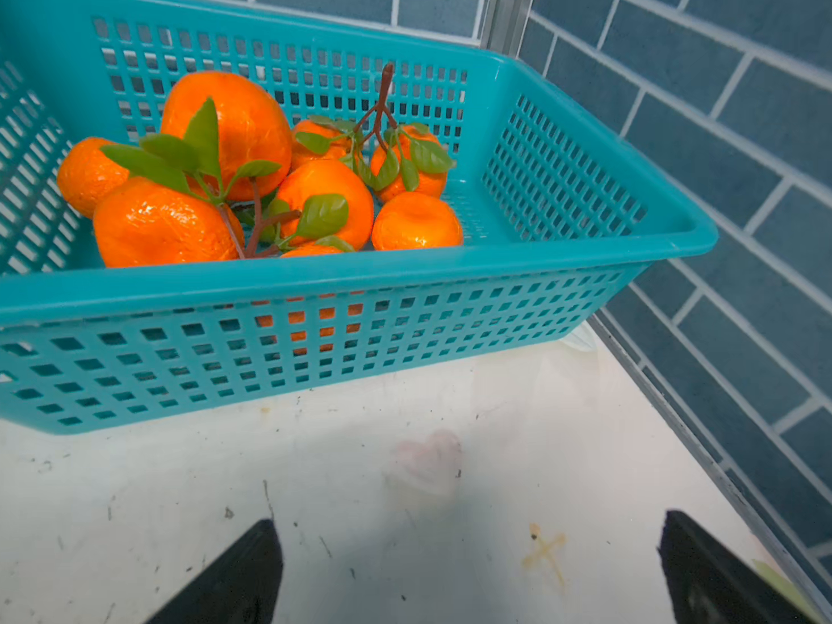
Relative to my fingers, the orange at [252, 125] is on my left.
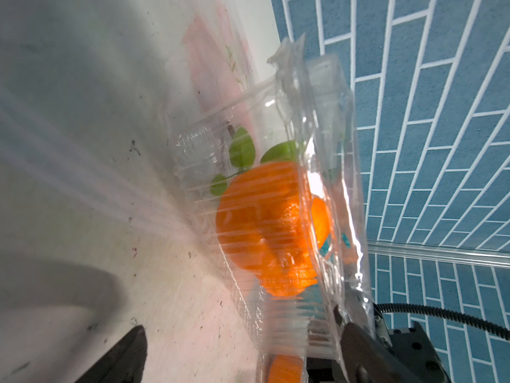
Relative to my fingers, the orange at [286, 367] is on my right.
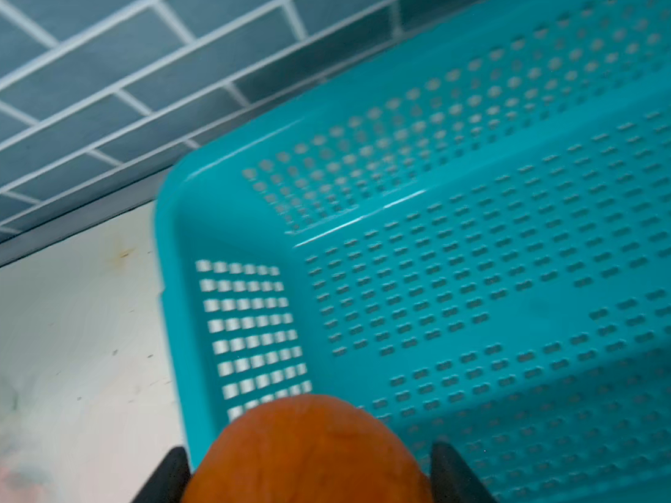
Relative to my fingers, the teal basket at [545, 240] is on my right.
